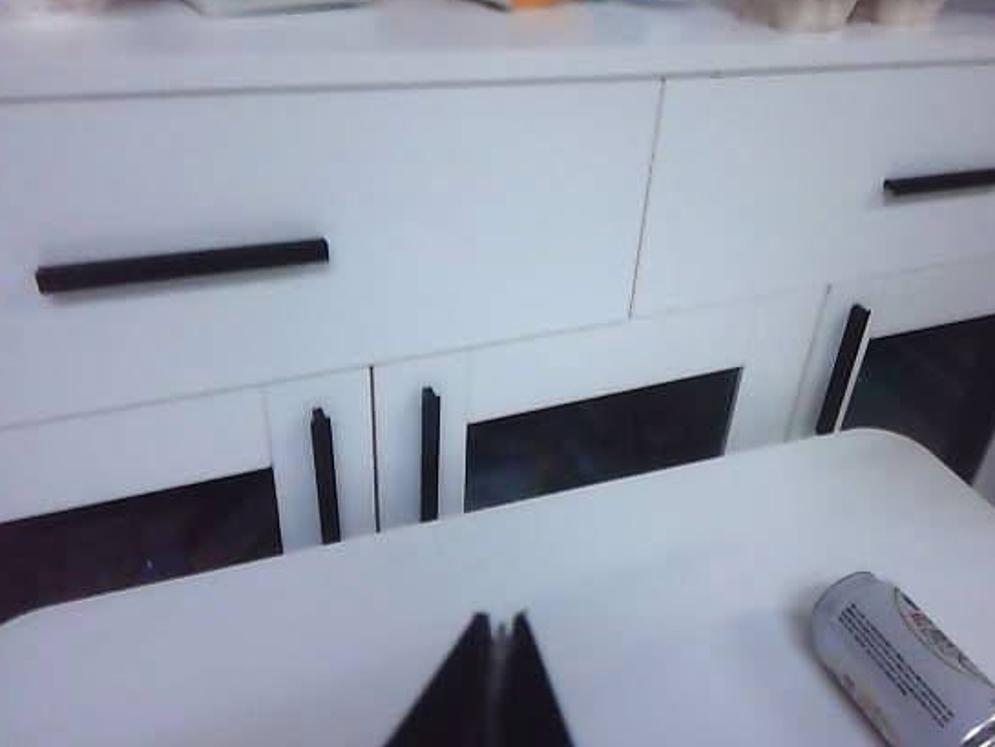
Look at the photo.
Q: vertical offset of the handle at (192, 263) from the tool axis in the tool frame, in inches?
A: down by 4.9in
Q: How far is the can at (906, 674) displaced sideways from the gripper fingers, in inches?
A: right by 7.4in
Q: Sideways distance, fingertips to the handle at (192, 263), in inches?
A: left by 8.4in
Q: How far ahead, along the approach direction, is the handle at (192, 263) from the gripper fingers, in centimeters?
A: 35.7cm
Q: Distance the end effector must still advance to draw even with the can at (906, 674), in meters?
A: 0.244m
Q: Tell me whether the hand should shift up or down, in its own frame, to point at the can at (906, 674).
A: down
